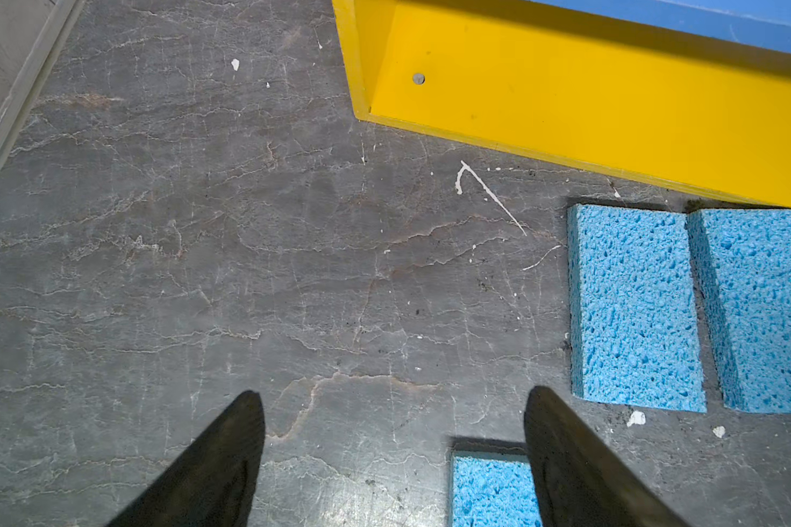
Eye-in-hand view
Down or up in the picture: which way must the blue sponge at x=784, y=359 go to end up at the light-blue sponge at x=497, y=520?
down
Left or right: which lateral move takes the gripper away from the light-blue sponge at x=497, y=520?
left
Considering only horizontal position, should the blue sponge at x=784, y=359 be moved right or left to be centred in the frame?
left
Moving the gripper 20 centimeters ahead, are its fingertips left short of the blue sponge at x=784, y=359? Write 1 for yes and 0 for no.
0
